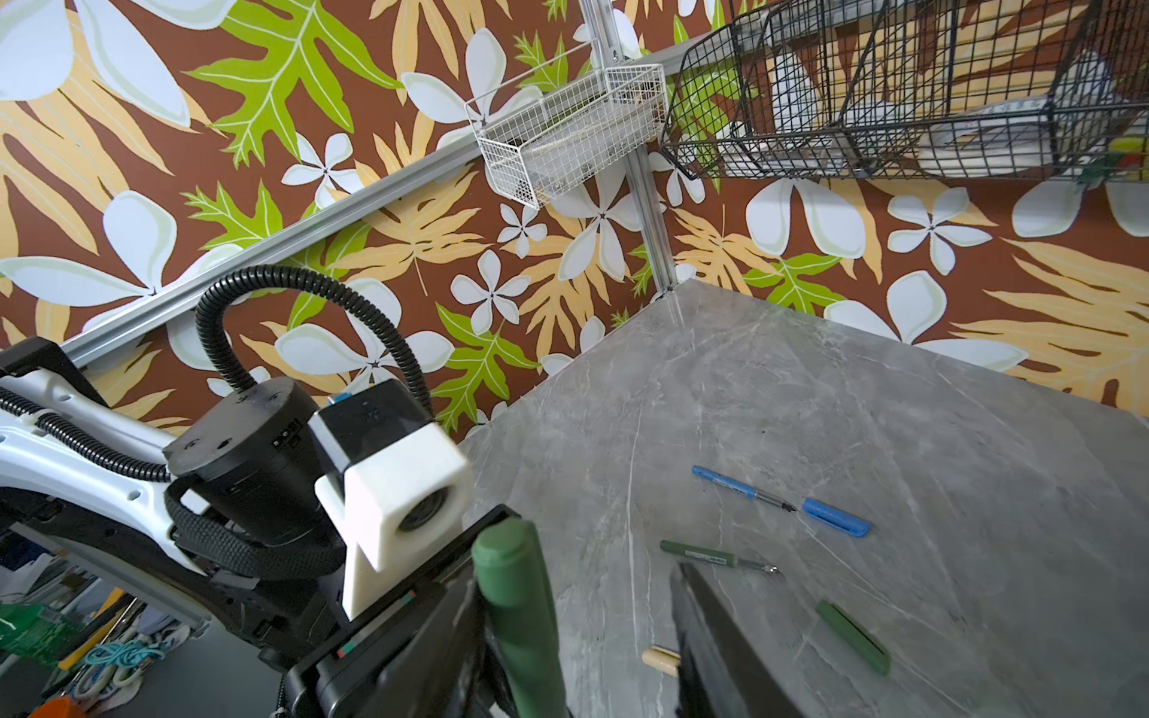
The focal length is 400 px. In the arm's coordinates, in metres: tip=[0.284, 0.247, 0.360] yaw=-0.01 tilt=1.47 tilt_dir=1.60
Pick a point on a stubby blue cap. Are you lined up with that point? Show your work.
Stubby blue cap: pixel (837, 518)
Spot straight below the gripper: (574, 587)
Offset right in the picture ≈ 0.161 m
Offset up in the picture ≈ 0.210 m
Picture right, in the arm's axes = (cos(yaw), sin(yaw)) = (cos(-0.01), sin(-0.01)) = (1.000, -0.010)
Picture up, in the arm's axes = (-sin(yaw), cos(yaw)) = (0.010, 1.000)
Move = offset right × picture right + offset up × picture up = 0.161 × (1.000, -0.010) + 0.210 × (0.010, 1.000) = (0.163, 0.208) m
Target = tip + move = (0.284, 0.247) + (0.163, 0.208) = (0.447, 0.455) m
Length of the move = √(0.163² + 0.208²) = 0.264 m
Lined up (within 0.02 m)? 0.264 ≥ 0.02, so no
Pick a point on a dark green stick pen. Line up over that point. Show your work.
Dark green stick pen: pixel (703, 554)
Spot straight below the gripper: (574, 587)
Offset right in the picture ≈ 0.024 m
Offset up in the picture ≈ 0.206 m
Picture right, in the arm's axes = (cos(yaw), sin(yaw)) = (cos(-0.01), sin(-0.01)) = (1.000, -0.010)
Picture up, in the arm's axes = (-sin(yaw), cos(yaw)) = (0.010, 1.000)
Move = offset right × picture right + offset up × picture up = 0.024 × (1.000, -0.010) + 0.206 × (0.010, 1.000) = (0.026, 0.206) m
Target = tip + move = (0.284, 0.247) + (0.026, 0.206) = (0.310, 0.453) m
Length of the move = √(0.026² + 0.206²) = 0.208 m
Lined up already (within 0.02 m)? 0.208 ≥ 0.02, so no
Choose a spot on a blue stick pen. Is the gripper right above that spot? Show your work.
Blue stick pen: pixel (740, 488)
Spot straight below the gripper: (574, 587)
Offset right in the picture ≈ 0.085 m
Offset up in the picture ≈ 0.270 m
Picture right, in the arm's axes = (cos(yaw), sin(yaw)) = (cos(-0.01), sin(-0.01)) = (1.000, -0.010)
Picture up, in the arm's axes = (-sin(yaw), cos(yaw)) = (0.010, 1.000)
Move = offset right × picture right + offset up × picture up = 0.085 × (1.000, -0.010) + 0.270 × (0.010, 1.000) = (0.088, 0.269) m
Target = tip + move = (0.284, 0.247) + (0.088, 0.269) = (0.372, 0.516) m
Length of the move = √(0.088² + 0.269²) = 0.283 m
Lined up (within 0.02 m)? 0.283 ≥ 0.02, so no
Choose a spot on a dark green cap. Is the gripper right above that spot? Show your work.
Dark green cap: pixel (851, 638)
Spot straight below the gripper: (574, 587)
Offset right in the picture ≈ 0.123 m
Offset up in the picture ≈ 0.113 m (as if seen from straight overhead; perspective puts the point's pixel below the landing spot)
Picture right, in the arm's axes = (cos(yaw), sin(yaw)) = (cos(-0.01), sin(-0.01)) = (1.000, -0.010)
Picture up, in the arm's axes = (-sin(yaw), cos(yaw)) = (0.010, 1.000)
Move = offset right × picture right + offset up × picture up = 0.123 × (1.000, -0.010) + 0.113 × (0.010, 1.000) = (0.124, 0.112) m
Target = tip + move = (0.284, 0.247) + (0.124, 0.112) = (0.408, 0.359) m
Length of the move = √(0.124² + 0.112²) = 0.167 m
Lined up (within 0.02 m)? 0.167 ≥ 0.02, so no
